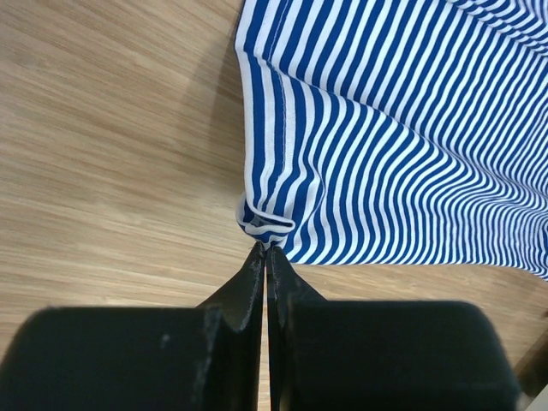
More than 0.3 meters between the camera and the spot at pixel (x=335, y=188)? no
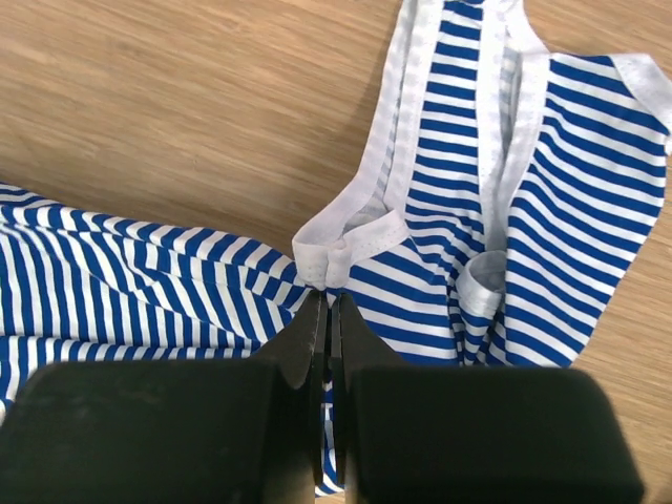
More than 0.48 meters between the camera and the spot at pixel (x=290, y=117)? no
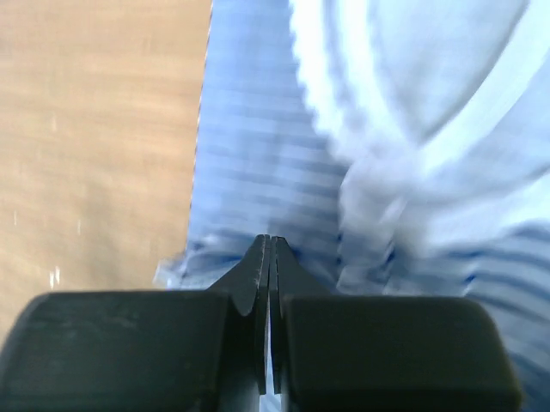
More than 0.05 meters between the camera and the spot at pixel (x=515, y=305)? yes
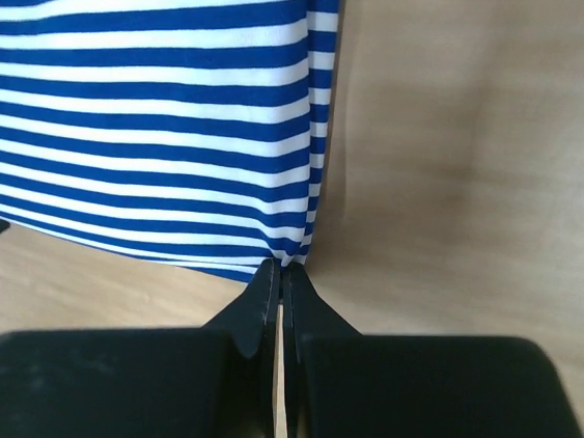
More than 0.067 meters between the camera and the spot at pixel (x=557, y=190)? yes
